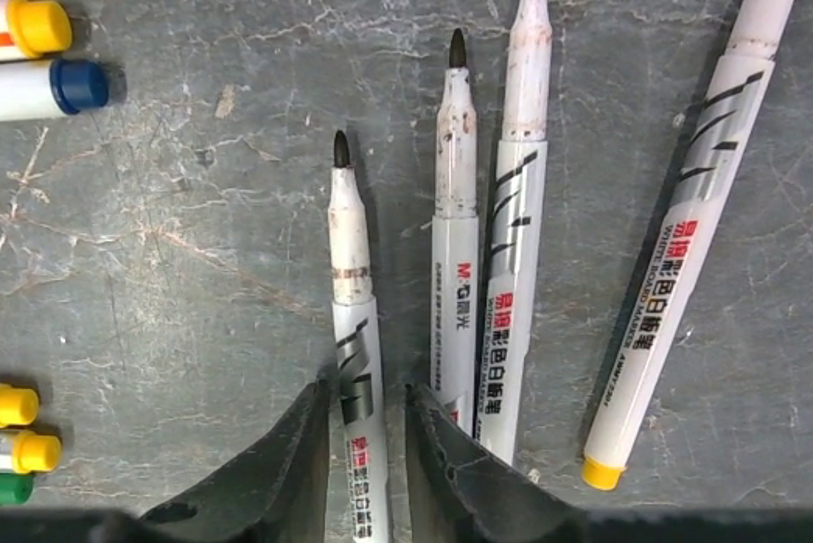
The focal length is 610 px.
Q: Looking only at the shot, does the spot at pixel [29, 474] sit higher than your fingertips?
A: No
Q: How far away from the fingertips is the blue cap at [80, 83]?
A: ~9.2 centimetres
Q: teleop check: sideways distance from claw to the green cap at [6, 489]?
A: Left by 9.2 centimetres
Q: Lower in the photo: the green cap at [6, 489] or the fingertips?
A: The green cap at [6, 489]
